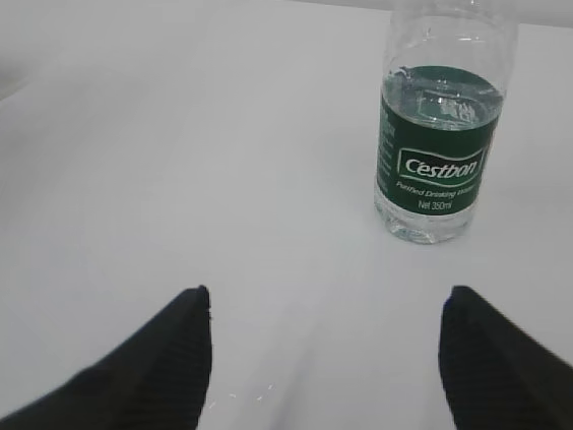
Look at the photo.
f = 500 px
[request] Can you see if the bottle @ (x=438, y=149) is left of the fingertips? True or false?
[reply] false
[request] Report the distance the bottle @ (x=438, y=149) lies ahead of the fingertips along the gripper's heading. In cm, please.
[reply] The bottle @ (x=438, y=149): 12.0 centimeters.
